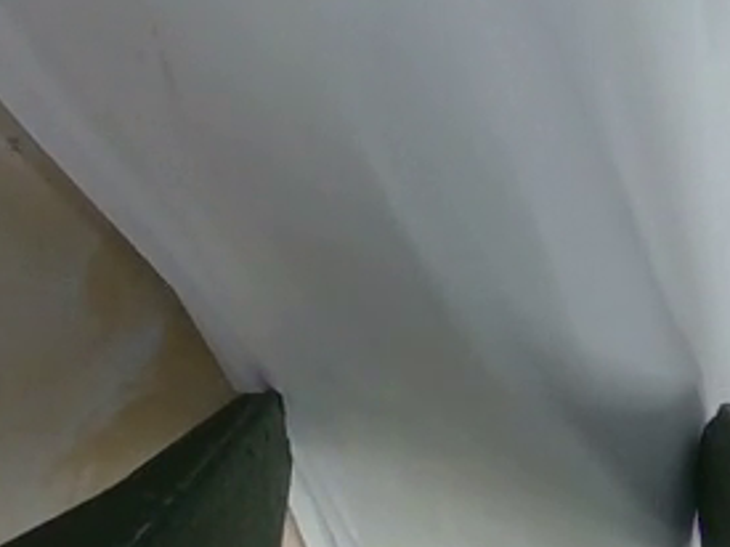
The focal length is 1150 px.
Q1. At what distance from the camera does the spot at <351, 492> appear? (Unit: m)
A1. 0.166 m.

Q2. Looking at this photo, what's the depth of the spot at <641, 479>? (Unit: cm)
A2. 19.5 cm.

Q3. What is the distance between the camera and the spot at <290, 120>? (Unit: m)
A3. 0.140 m.

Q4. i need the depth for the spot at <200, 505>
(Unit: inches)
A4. 4.3 in.

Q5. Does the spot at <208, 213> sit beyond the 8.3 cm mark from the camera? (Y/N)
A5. Y.

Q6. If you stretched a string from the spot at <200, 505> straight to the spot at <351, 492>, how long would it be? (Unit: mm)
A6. 59 mm.

